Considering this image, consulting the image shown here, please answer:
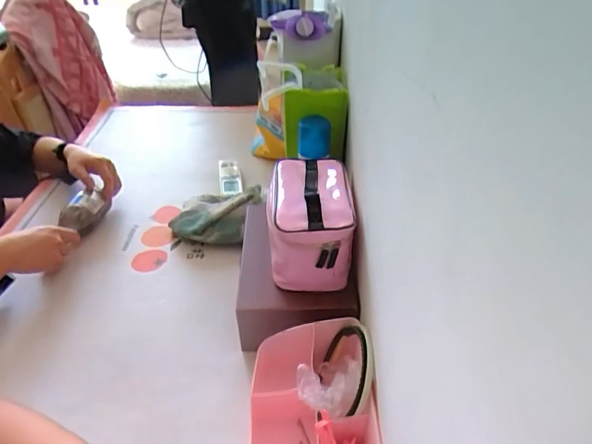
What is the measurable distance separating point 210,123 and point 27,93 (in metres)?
0.667

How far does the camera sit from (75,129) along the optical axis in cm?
160.9

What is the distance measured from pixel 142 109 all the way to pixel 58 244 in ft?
2.263

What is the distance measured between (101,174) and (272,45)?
48.2 cm

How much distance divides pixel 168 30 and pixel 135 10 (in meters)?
0.189

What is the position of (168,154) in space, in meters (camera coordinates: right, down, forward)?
(-0.335, -0.178, 1.182)

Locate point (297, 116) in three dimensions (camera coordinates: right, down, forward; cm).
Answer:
(0.3, -19.9, 83.6)

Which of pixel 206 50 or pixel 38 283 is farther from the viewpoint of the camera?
pixel 206 50

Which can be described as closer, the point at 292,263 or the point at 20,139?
the point at 292,263

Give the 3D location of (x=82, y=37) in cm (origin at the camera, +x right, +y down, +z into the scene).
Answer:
(-69.9, -60.7, 148.5)

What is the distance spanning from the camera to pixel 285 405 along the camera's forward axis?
617 mm

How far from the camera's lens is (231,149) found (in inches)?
45.39

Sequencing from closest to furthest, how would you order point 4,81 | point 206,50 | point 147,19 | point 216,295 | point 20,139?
point 216,295
point 20,139
point 4,81
point 206,50
point 147,19

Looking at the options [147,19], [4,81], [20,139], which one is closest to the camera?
[20,139]

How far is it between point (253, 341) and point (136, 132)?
848 millimetres

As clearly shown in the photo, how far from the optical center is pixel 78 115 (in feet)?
5.244

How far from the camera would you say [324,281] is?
2.126 feet

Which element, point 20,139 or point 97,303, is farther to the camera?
point 20,139

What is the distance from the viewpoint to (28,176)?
1.104m

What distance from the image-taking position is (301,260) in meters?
0.625

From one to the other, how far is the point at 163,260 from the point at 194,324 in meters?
0.163

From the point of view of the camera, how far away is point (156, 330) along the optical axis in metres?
0.758

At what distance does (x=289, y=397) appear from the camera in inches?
24.47
